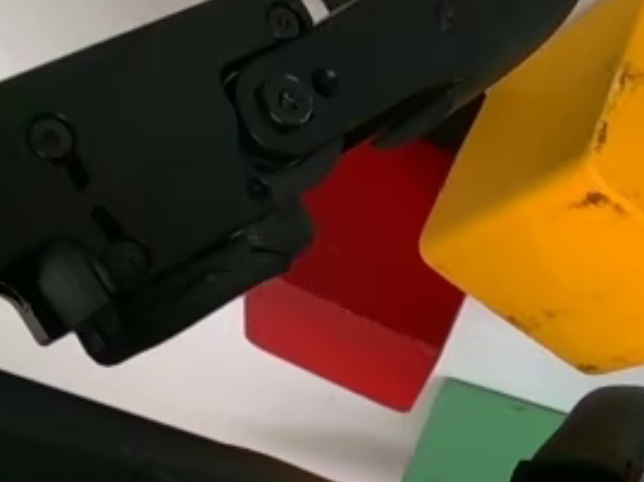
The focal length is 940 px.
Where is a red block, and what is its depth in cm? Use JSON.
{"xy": [363, 313], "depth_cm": 19.5}
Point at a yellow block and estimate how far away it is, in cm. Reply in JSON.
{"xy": [633, 199], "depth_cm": 13.3}
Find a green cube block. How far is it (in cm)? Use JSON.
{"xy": [480, 433], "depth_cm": 32.6}
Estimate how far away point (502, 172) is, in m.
0.155
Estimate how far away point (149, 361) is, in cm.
48.0
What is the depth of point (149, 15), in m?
0.230
